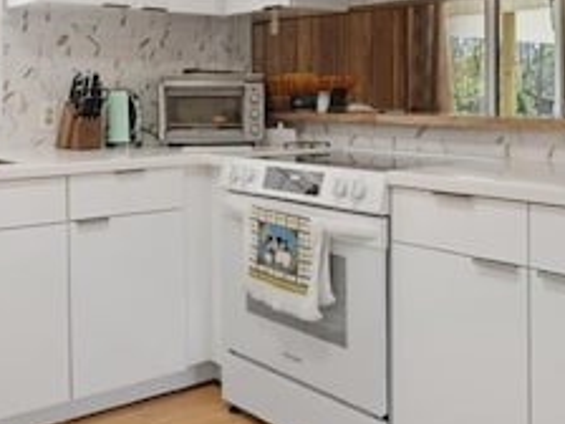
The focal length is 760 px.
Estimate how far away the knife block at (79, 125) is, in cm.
325.2
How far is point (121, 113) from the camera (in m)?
3.39
